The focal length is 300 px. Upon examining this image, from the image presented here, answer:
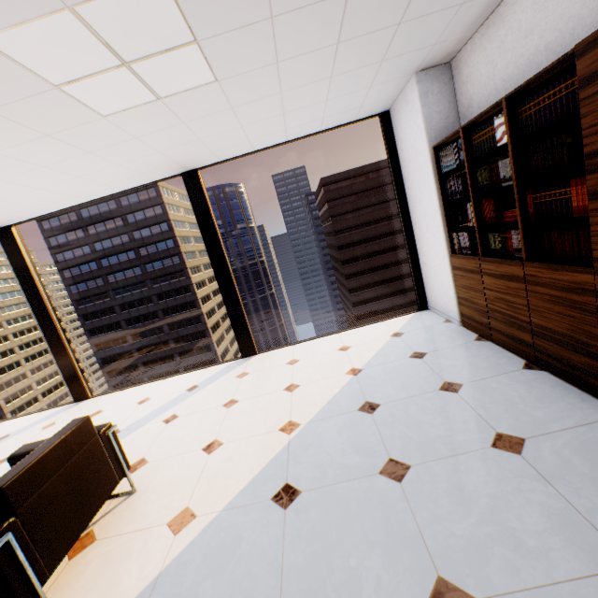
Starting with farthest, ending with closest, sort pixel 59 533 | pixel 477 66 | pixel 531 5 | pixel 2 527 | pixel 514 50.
pixel 477 66
pixel 514 50
pixel 531 5
pixel 59 533
pixel 2 527

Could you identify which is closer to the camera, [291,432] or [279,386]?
[291,432]

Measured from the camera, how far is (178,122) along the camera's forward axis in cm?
292

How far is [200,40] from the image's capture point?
6.36 feet

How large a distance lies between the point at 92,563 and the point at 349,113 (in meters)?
5.03

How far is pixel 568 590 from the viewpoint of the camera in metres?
1.19

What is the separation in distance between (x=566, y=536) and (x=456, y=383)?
139 cm

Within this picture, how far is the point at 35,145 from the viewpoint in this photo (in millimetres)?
2604

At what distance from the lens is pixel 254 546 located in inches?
68.4

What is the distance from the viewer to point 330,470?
213cm

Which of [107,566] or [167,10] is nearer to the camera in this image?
[167,10]

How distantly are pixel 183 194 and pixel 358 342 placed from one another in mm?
78676

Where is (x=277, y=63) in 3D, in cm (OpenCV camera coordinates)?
(-18, -190, 241)

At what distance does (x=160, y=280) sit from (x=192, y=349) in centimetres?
1657

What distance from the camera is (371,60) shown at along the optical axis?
2.77m

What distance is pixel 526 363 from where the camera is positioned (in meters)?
2.70

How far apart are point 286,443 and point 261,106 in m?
3.26

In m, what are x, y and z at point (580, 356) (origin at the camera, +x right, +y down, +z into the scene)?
(1.99, 0.41, 2.12)

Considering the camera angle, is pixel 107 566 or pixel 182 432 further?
pixel 182 432

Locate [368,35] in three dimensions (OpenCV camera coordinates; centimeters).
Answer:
(56, -210, 239)

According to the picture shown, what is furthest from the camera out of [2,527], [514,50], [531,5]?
[514,50]

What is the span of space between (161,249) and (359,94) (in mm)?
66239

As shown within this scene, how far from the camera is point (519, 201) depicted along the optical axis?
91.7 inches
